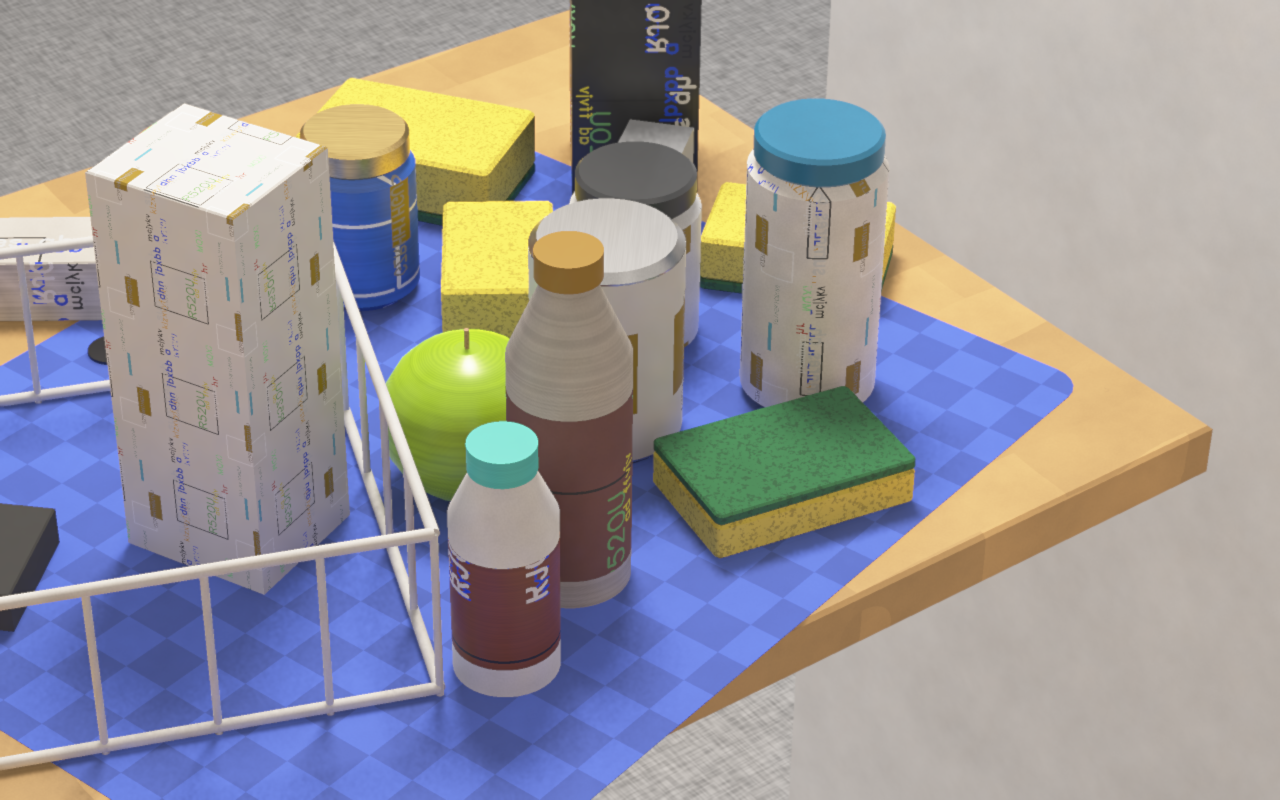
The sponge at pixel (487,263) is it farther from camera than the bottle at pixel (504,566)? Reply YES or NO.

YES

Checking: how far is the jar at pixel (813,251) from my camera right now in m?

1.35

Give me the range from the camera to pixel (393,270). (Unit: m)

1.48

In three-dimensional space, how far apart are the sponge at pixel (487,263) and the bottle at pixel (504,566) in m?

0.29

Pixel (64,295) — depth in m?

1.47

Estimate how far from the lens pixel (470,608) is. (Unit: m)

1.22

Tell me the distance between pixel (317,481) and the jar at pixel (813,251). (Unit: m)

0.26

